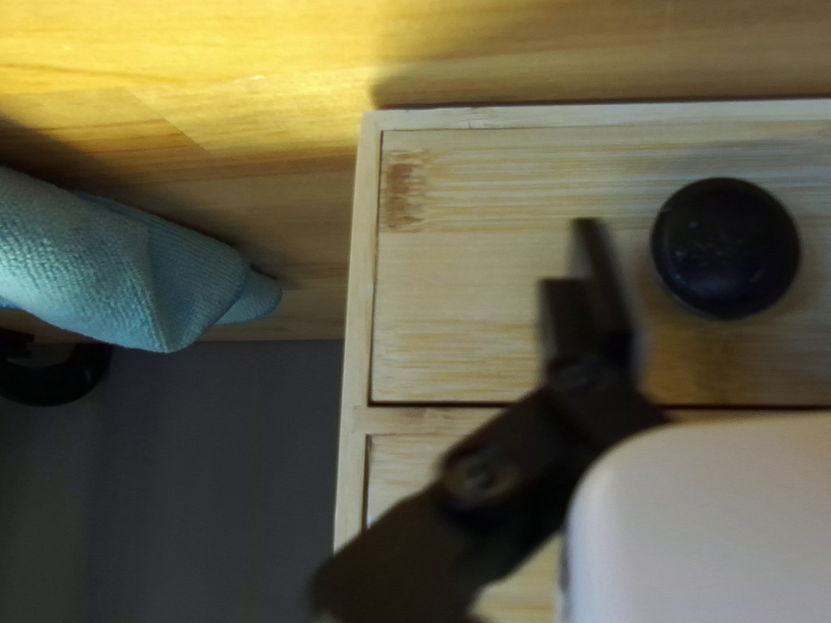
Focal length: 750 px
The drawer knob has a width of 1.2 in.
